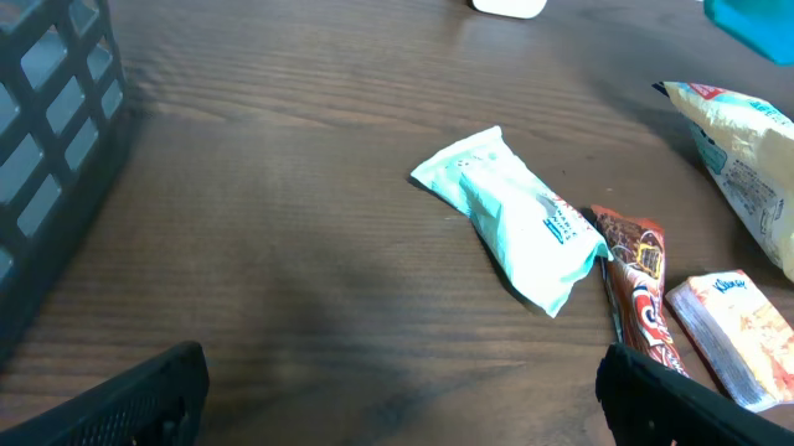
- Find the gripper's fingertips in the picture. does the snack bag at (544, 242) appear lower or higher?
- higher
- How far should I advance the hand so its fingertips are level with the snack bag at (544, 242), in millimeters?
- around 130 millimeters
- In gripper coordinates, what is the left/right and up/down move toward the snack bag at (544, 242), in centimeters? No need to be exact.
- right 8 centimeters, down 4 centimeters
